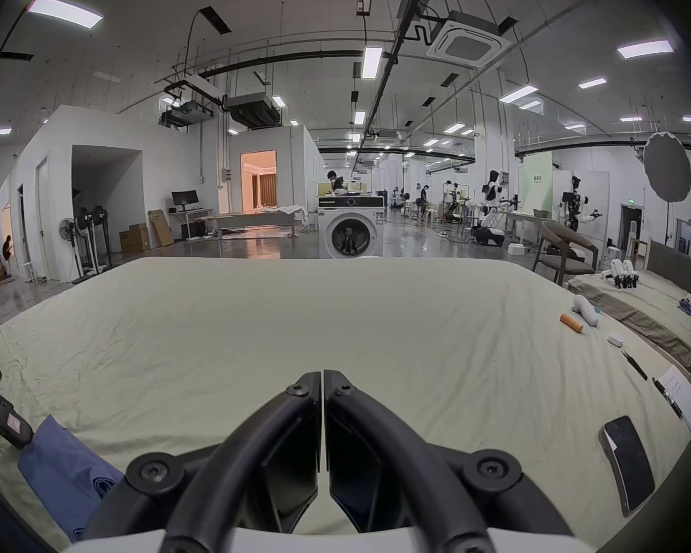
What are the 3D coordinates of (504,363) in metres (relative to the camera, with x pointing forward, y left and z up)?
(0.342, -0.281, -0.151)

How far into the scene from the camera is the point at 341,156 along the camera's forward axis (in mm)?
7391

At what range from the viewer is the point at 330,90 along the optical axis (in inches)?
271.71

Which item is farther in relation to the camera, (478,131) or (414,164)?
(414,164)

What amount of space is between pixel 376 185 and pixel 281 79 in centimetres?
501.3

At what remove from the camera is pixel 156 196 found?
4221 millimetres

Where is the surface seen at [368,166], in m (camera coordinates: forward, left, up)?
(7.309, -0.818, 3.624)

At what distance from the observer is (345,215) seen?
205.0 cm

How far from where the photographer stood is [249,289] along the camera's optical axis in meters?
0.67

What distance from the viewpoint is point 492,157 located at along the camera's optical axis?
5.57m

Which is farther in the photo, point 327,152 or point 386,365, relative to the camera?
point 327,152

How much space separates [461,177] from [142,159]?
9.41 meters

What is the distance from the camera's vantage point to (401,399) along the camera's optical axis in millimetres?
295

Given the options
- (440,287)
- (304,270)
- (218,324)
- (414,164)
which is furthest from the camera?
(414,164)

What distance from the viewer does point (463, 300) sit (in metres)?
0.59

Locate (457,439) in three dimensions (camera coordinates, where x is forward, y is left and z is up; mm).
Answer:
(224, -139, -195)

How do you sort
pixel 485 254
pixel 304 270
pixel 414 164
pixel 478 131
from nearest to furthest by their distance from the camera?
1. pixel 304 270
2. pixel 485 254
3. pixel 478 131
4. pixel 414 164

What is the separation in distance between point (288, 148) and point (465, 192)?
5.89 metres

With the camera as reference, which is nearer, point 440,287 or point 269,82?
point 440,287

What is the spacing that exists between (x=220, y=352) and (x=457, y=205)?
835.3cm

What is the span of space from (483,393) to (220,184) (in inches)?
286.16

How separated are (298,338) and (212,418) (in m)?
0.22

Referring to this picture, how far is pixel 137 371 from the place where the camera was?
0.28m
